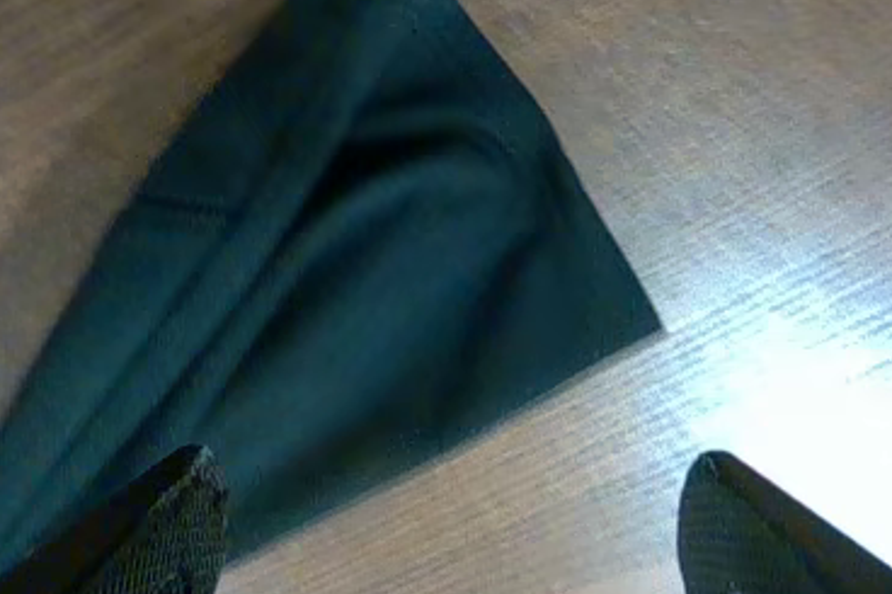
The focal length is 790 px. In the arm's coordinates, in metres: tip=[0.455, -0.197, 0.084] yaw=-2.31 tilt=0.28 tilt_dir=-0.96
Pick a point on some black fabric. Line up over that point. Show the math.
Black fabric: at (357, 280)
Going straight down, the gripper lands at: (428, 289)
Offset right in the picture: about -0.016 m
Offset up in the picture: about 0.003 m
Picture right, in the arm's axes = (cos(yaw), sin(yaw)) = (cos(-2.31), sin(-2.31)) = (-0.674, -0.739)
Picture up, in the arm's axes = (-sin(yaw), cos(yaw)) = (0.739, -0.674)
Move = offset right * picture right + offset up * picture up = -0.016 * (-0.674, -0.739) + 0.003 * (0.739, -0.674) = (0.013, 0.010) m
New position = tip + move = (0.455, -0.197) + (0.013, 0.010) = (0.468, -0.187) m
Distance to move = sqrt(0.013^2 + 0.010^2) = 0.016 m
Lined up to begin with (within 0.02 m)? 0.016 < 0.02, so yes
